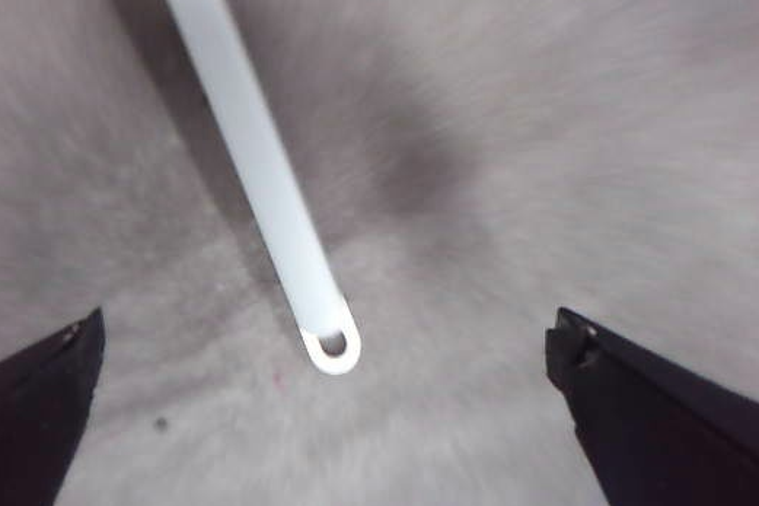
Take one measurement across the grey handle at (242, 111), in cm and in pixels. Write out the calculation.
Actual span ≈ 2.1 cm
Opposite edges: (216, 122), (266, 102)
Apparent span = sqrt((266 - 216)^2 + (122 - 102)^2) = 54 px
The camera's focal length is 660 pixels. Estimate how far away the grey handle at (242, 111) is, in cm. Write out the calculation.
Depth = focal length * actual span / apparent span = 660 * 2.1 / 54 = 25.7 cm
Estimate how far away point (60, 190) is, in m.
0.248
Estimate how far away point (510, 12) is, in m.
0.279
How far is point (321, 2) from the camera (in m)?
0.272
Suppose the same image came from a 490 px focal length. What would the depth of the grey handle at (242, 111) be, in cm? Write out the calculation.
Depth = focal length * actual span / apparent span = 490 * 2.1 / 54 = 19.1 cm
